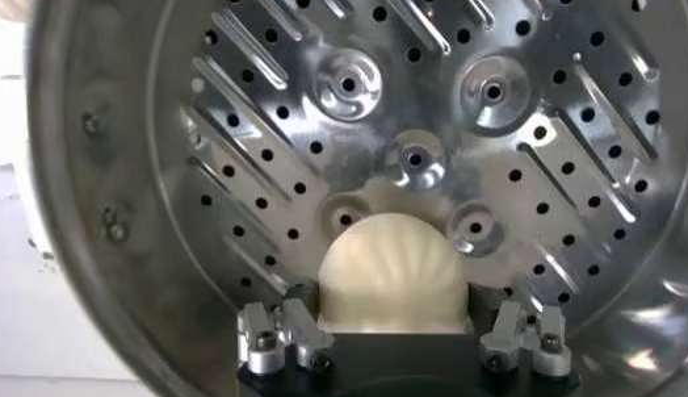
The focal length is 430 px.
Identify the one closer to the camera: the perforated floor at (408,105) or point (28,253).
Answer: The perforated floor at (408,105) sits closer.
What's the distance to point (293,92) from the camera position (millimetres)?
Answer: About 220 mm from the camera.
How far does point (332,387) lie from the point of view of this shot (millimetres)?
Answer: It's roughly 132 mm from the lens.
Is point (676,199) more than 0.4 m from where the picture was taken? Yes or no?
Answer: no
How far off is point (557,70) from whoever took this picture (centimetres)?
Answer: Depth: 20.0 cm.
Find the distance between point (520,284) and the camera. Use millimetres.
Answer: Around 240 mm.
